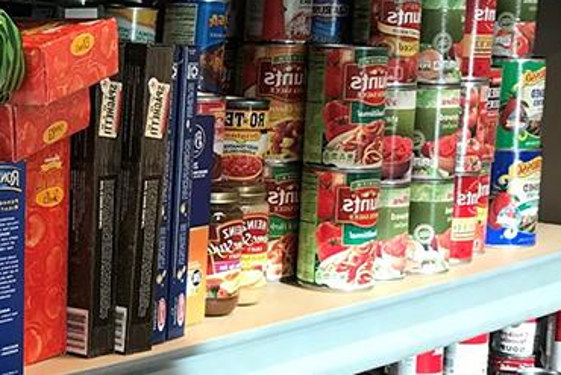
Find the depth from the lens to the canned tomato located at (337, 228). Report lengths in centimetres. roughly 221.0 cm
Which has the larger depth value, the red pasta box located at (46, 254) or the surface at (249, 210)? the surface at (249, 210)
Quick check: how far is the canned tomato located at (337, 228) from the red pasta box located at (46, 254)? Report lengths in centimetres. roughly 51.6 cm
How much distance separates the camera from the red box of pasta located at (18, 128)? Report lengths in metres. roughly 1.708 m
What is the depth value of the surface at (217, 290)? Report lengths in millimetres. roughly 2069 mm
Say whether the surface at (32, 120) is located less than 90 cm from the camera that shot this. no
